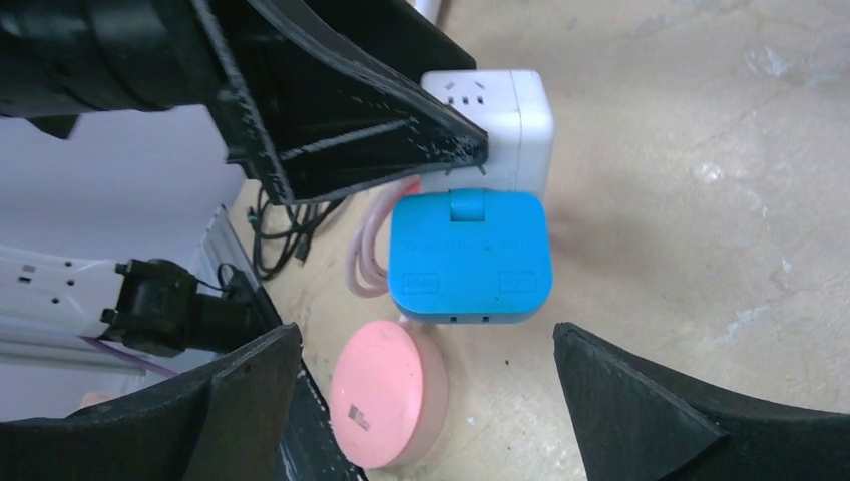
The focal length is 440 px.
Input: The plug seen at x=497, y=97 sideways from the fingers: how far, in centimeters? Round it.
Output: right 3 cm
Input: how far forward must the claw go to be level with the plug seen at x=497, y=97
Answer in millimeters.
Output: 91 mm
